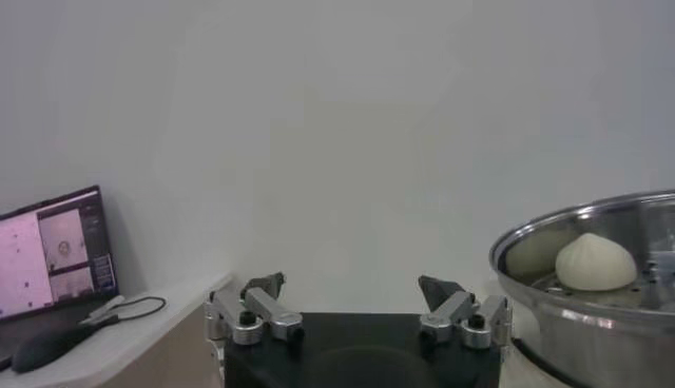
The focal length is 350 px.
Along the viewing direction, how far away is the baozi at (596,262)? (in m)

0.375 metres

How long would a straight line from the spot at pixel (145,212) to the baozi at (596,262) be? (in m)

0.807 metres

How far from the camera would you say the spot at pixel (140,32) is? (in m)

0.724 metres

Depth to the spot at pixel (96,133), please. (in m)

0.762 metres

